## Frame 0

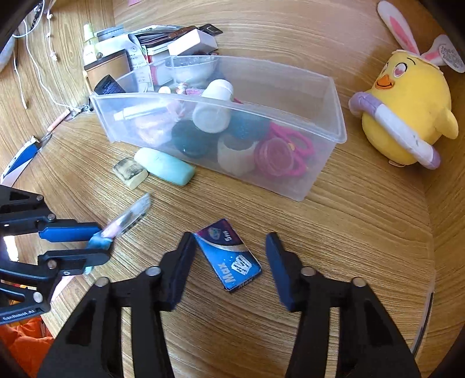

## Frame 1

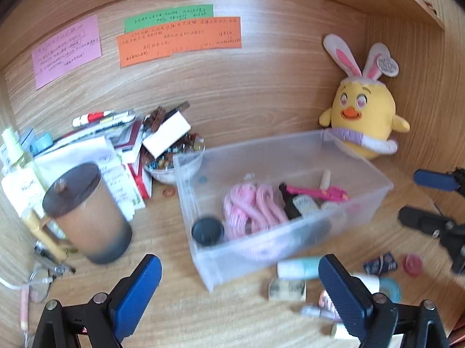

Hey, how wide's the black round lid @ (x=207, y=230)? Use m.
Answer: 0.025 m.
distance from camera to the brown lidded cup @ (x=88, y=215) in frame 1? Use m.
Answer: 0.169 m.
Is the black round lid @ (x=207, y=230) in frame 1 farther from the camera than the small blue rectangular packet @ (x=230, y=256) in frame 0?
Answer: Yes.
